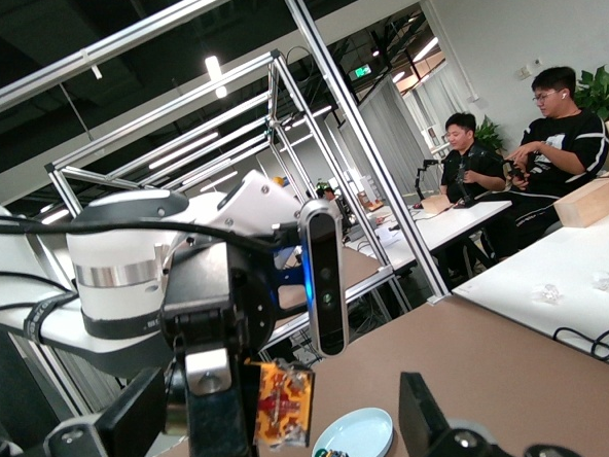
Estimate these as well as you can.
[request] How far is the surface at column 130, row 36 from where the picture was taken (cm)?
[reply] 125.0 cm.
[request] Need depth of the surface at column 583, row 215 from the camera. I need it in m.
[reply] 1.274 m.
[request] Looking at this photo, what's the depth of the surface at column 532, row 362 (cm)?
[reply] 79.2 cm.
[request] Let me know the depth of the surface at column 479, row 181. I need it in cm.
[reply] 257.3 cm.
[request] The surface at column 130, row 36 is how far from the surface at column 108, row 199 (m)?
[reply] 1.176 m.
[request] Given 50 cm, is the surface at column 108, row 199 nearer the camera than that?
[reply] Yes.
